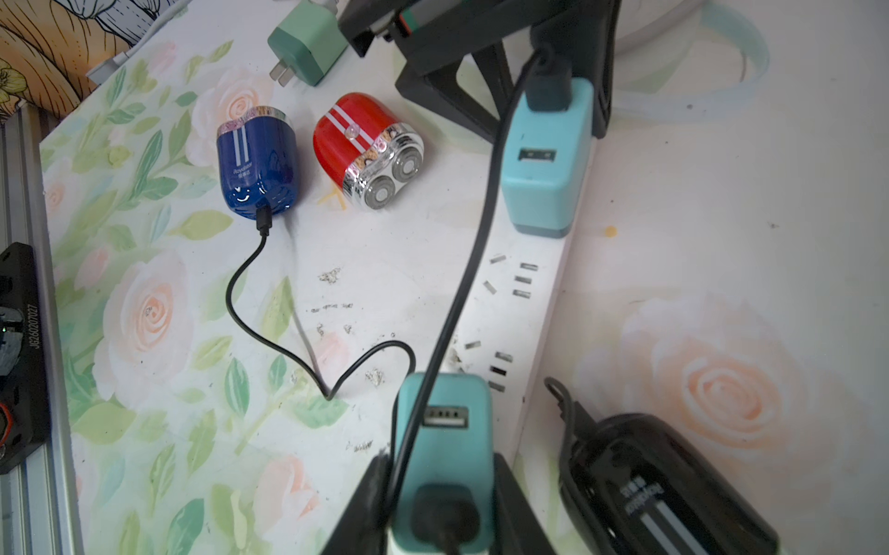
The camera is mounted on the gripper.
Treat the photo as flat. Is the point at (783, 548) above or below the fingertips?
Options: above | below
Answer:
below
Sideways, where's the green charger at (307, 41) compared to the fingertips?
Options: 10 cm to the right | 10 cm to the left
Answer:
10 cm to the left
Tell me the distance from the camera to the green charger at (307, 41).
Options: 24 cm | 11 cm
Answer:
24 cm
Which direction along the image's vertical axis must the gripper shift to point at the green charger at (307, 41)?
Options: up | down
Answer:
up
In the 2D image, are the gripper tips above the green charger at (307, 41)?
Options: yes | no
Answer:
no
